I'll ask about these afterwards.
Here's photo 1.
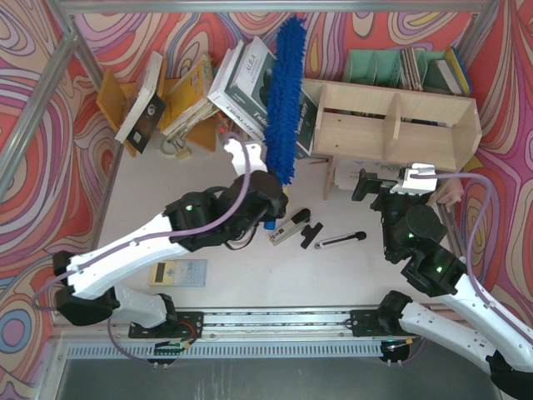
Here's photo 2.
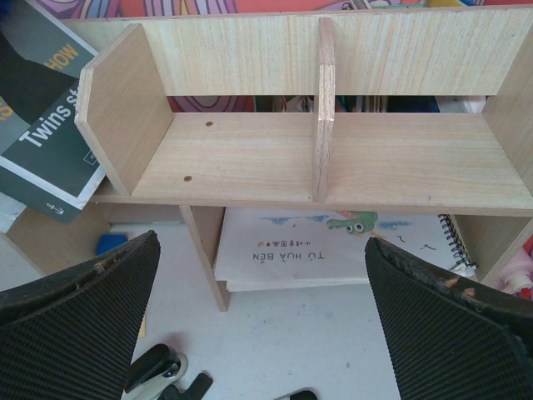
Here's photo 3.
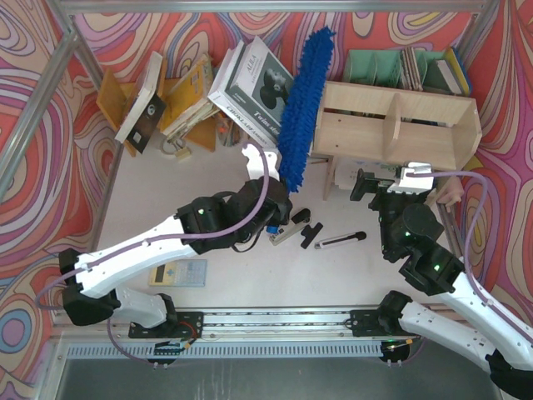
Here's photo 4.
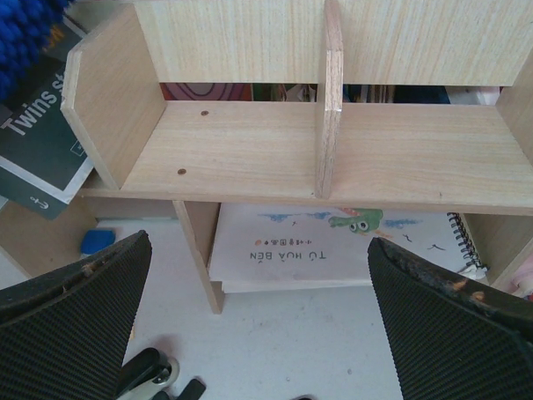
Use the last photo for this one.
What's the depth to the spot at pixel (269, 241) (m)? 0.402
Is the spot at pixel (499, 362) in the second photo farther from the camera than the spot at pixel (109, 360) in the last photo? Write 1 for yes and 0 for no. 0
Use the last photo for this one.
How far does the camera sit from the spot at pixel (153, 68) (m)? 0.364
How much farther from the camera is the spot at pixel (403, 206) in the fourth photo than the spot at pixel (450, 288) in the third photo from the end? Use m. 0.207
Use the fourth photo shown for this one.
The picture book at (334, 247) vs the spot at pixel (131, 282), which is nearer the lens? spot at pixel (131, 282)
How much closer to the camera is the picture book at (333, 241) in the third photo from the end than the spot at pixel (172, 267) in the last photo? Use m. 0.144
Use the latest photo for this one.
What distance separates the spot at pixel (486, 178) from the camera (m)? 0.302
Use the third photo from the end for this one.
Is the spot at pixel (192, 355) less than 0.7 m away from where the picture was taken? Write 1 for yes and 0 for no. 1
